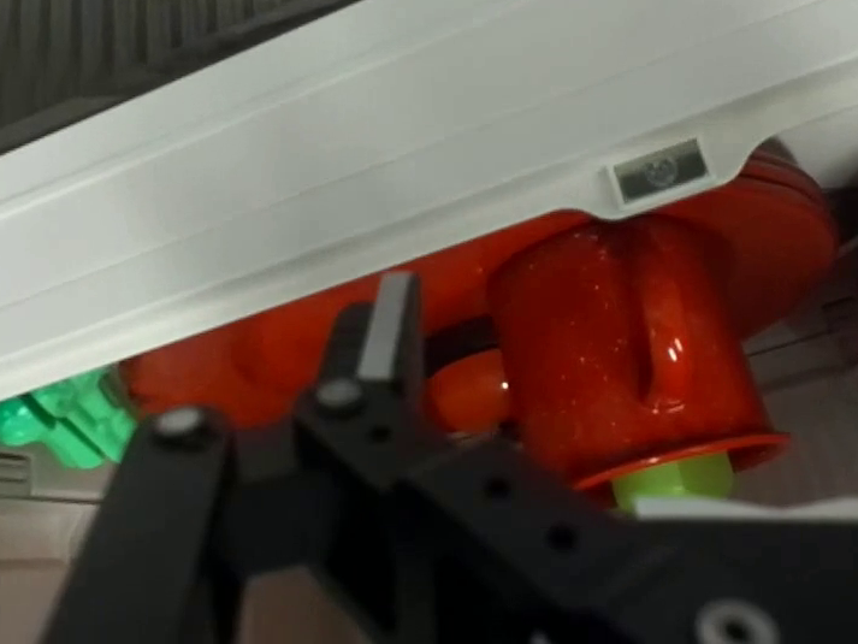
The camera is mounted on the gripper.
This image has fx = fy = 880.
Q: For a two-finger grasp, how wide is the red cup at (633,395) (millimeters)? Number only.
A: 78
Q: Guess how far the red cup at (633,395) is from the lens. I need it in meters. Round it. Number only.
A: 0.27
